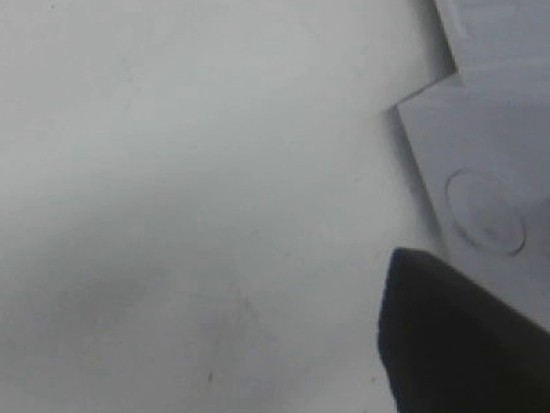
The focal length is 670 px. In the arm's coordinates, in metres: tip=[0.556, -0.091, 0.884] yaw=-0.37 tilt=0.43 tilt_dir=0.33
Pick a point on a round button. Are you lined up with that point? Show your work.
Round button: at (487, 219)
Spot straight below the gripper: (45, 175)
Gap right in the picture ≈ 0.152 m
Gap up in the picture ≈ -0.014 m
Picture right, in the arm's axes = (cos(yaw), sin(yaw)) = (cos(-0.37), sin(-0.37)) = (0.932, -0.362)
Picture up, in the arm's axes = (-sin(yaw), cos(yaw)) = (0.362, 0.932)
Move = gap right × picture right + gap up × picture up = 0.152 × (0.932, -0.362) + (-0.014) × (0.362, 0.932) = (0.137, -0.068) m
Target = tip + move = (0.556, -0.091) + (0.137, -0.068) = (0.693, -0.159) m
Length of the move = √(0.137² + (-0.068)²) = 0.153 m
Lined up (within 0.02 m)? 0.153 ≥ 0.02, so no
